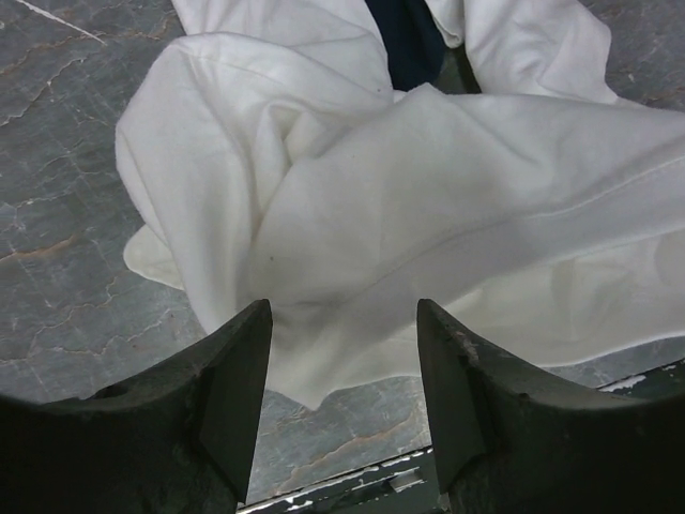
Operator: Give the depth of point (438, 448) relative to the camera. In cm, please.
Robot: I'd say 11.3 centimetres.
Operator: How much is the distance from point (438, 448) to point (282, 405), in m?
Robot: approx 0.162 metres
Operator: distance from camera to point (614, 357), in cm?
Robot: Point (614, 357) sits about 28.9 centimetres away.
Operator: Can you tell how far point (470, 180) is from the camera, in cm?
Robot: It's about 15.5 centimetres away.
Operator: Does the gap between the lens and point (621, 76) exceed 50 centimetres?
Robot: no
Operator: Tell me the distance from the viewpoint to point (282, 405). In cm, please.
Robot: Roughly 25.6 centimetres.
